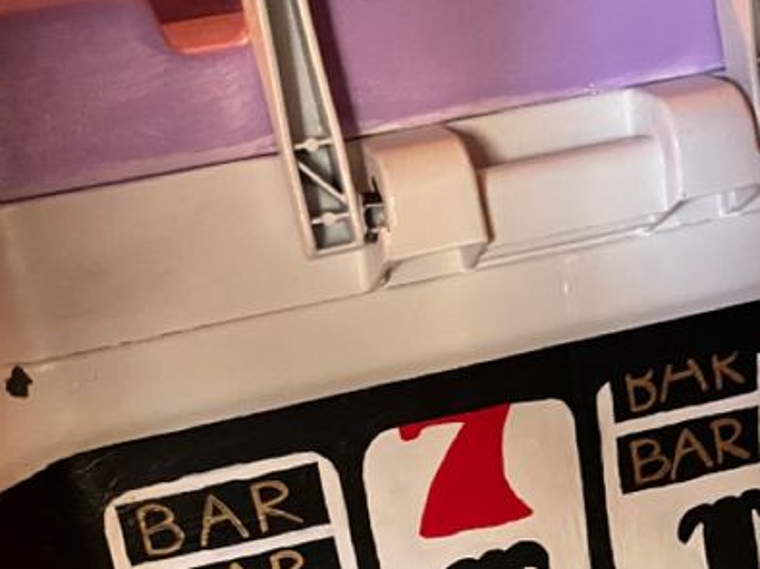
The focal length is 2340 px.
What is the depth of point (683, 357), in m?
0.94
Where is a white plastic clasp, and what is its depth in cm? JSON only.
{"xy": [562, 174], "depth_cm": 88.3}
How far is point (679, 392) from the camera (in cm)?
94.8
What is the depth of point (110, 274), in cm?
84.9
